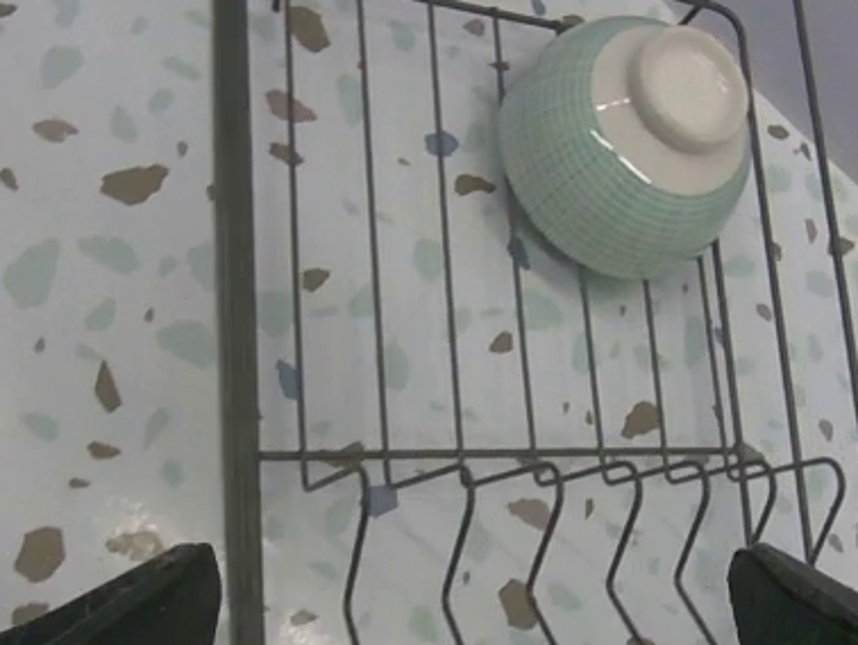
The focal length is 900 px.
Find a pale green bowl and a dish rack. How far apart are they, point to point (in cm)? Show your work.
Pale green bowl: pixel (593, 205), depth ≈ 34.4 cm
Dish rack: pixel (493, 437), depth ≈ 36.9 cm
Difference across the image ≈ 9.7 cm
Depth difference = 36.9 - 34.4 = 2.5 cm
Total distance = sqrt(difference across the image^2 + depth difference^2) = sqrt(9.7^2 + 2.5^2) = 10.0 cm
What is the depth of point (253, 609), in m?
0.315
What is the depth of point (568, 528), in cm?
37.6
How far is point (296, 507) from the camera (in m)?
0.332
